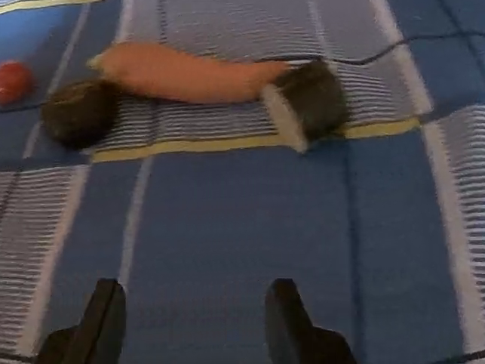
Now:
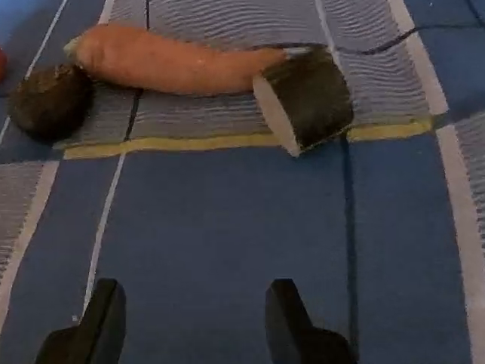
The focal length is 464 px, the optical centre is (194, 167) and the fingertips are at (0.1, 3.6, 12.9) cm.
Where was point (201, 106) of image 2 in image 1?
[216, 114]
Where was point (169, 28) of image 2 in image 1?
[183, 44]
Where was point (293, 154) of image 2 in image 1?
[299, 151]
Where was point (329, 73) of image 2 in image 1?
[328, 81]
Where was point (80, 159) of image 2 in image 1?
[108, 162]
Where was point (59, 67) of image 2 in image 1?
[83, 81]
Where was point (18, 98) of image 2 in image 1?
[45, 110]
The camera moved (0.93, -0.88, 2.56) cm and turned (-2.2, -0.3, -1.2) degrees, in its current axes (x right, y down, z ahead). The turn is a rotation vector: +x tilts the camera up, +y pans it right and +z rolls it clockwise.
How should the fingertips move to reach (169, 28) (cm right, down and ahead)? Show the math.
Match in image 1: (183, 44)
Lens distortion: small
With the camera's turn undone = (183, 44) rotated by (2.2, 0.3, 1.2) degrees = (188, 25)
Disparity in x = 188 − 169 = 19 px
Pixels from centre = 188 − 194 = -6 px
Depth = (focal length × move right − pixels from centre × move ahead) ÷ disparity = (464 × 0.93 − (-6) × 2.56) ÷ 19 = (431.52 − (-15.36)) ÷ 19 = 446.88 ÷ 19 = 23.5 cm
Right of the camera ≈ -1.3 cm
Down from the camera ≈ -7.3 cm
From the fingertips = (right, down, depth) − fingertips = (-1.3, -7.3, 23.5) − (0.1, 3.6, 12.9) = (-1.4, -10.9, 10.6) cm
Between the fingers? no
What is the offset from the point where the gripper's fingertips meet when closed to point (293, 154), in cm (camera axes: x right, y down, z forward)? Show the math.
Match in image 1: (299, 151)
Lens distortion: small
With the camera's turn undone = (299, 151) rotated by (2.2, 0.3, 1.2) degrees = (302, 135)
Disparity in y = 135 − 154 = -19 px
Pixels from centre = 135 − 167 = -32 px
Depth = (focal length × move down − pixels from centre × move ahead) ÷ disparity = (464 × (-0.88) − (-32) × 2.56) ÷ (-19) = (-408.32 − (-81.92)) ÷ (-19) = -326.4 ÷ (-19) = 17.2 cm
Right of the camera = (x − centre x) × depth ÷ focal length = (293 − 194) × 17.2 ÷ 464 = 3.7 cm
Down from the camera = (y − centre y) × depth ÷ focal length = (154 − 167) × 17.2 ÷ 464 = -0.5 cm
From the fingertips = (right, down, depth) − fingertips = (3.7, -0.5, 17.2) − (0.1, 3.6, 12.9) = (3.6, -4.1, 4.3) cm
Between the fingers? no
